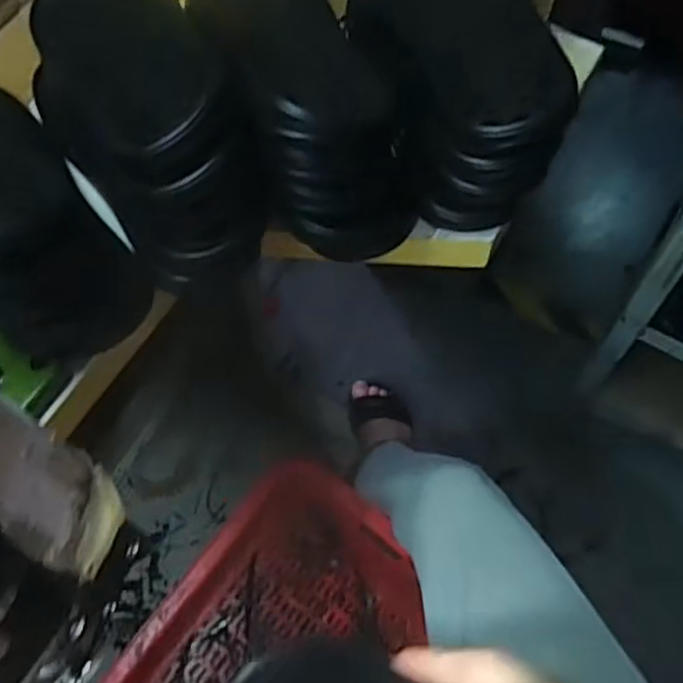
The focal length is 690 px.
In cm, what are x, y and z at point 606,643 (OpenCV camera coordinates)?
(20.6, 23.4, 56.2)

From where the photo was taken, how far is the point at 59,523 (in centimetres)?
16.5

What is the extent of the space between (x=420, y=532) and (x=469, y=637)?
110 millimetres

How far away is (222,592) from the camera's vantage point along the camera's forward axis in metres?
1.022

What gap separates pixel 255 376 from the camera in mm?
1061

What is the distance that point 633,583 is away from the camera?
1.227m

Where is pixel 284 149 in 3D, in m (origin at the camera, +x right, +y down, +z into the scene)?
(-0.037, -0.124, 0.436)

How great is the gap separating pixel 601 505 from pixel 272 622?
0.612 m

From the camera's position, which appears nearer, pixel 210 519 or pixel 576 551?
pixel 210 519

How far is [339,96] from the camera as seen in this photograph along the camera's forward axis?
1.448 feet

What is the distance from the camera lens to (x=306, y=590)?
1.054m

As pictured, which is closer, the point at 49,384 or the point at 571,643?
the point at 49,384

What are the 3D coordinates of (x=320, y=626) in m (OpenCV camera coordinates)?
(-0.032, 0.416, 1.049)

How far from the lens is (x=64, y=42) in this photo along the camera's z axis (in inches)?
21.36

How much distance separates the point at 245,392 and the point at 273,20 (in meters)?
0.651

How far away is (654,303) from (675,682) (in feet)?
2.365

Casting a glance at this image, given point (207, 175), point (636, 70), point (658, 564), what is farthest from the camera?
point (636, 70)

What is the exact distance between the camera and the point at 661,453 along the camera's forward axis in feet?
3.960

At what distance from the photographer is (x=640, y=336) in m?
0.887

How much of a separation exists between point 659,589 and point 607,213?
2.370 feet

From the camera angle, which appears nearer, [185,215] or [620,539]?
[185,215]

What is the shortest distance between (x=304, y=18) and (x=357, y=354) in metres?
0.851

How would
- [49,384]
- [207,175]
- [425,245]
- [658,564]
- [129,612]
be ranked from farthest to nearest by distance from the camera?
[658,564]
[129,612]
[425,245]
[49,384]
[207,175]
